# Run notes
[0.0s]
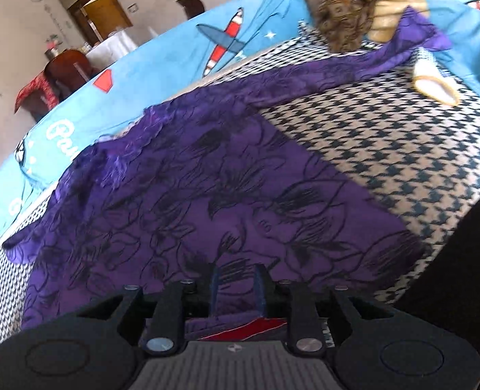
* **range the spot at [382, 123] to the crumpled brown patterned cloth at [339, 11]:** 25.9 centimetres
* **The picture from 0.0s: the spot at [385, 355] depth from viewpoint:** 4.5 centimetres
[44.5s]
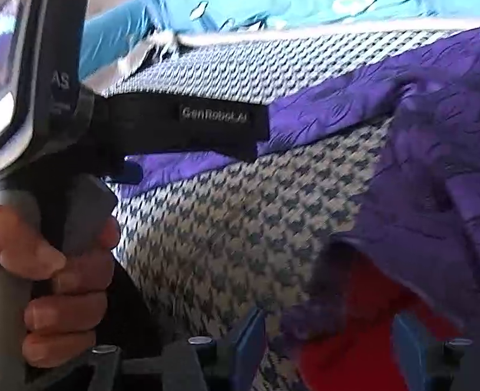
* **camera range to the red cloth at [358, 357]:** 21.4 centimetres
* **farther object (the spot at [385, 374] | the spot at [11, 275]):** The spot at [385, 374]
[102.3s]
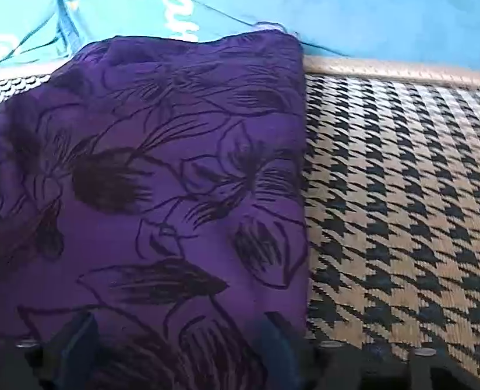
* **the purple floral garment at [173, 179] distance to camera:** 23.2 centimetres
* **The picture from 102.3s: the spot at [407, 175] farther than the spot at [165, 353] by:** 13.2 centimetres
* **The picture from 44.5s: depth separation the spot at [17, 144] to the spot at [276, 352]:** 8.9 centimetres
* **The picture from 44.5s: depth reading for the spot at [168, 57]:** 95.7 centimetres
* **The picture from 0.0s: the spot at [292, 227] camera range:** 20.2 centimetres
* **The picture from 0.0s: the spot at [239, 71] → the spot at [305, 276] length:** 49.5 centimetres
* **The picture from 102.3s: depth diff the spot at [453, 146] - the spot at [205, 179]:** 7.6 centimetres
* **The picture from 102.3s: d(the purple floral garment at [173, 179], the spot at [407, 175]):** 15.5 centimetres
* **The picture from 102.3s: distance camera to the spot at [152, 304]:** 16.5 centimetres
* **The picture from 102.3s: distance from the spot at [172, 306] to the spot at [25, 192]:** 13.6 centimetres
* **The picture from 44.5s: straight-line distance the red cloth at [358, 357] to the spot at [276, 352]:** 4.9 centimetres
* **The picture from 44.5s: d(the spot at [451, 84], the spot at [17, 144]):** 38.6 centimetres
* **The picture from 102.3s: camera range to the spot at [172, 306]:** 16.3 centimetres
